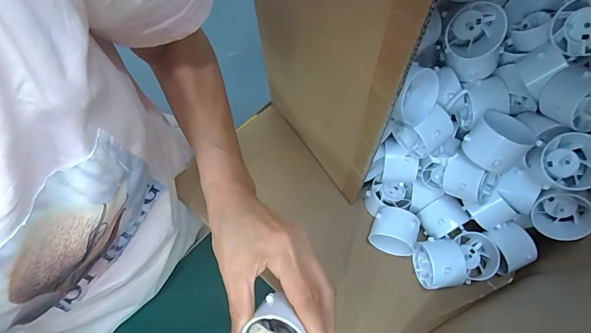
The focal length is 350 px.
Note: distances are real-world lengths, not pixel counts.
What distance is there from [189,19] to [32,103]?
12.6 centimetres

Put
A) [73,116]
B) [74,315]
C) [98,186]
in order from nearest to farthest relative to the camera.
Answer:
[73,116], [98,186], [74,315]

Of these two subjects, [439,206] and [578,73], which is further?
[439,206]

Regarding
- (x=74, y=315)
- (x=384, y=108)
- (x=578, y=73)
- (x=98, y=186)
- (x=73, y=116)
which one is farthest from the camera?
(x=74, y=315)

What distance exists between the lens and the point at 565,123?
0.983ft

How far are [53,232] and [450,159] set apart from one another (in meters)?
0.330

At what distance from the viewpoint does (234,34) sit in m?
0.735

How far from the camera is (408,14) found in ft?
0.572

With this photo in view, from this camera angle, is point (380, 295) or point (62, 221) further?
point (380, 295)

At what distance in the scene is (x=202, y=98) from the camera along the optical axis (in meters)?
0.308

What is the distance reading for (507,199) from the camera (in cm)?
35.3

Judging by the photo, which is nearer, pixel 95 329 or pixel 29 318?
pixel 29 318

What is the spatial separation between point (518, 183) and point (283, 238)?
25.5 centimetres

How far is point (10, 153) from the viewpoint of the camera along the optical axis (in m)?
0.166

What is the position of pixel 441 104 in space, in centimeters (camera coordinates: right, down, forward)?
(14.2, -6.0, 33.6)

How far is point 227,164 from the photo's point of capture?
29.1cm

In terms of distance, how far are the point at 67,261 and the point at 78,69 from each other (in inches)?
5.15

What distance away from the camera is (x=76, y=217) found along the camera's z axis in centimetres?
22.0

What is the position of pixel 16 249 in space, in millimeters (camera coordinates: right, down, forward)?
(-152, 45, 188)

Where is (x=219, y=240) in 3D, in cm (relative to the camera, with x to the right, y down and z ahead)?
(-5.7, 5.6, 26.1)

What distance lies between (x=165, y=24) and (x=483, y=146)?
282 mm

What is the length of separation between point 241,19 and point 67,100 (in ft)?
1.935

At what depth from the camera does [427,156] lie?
1.150 feet
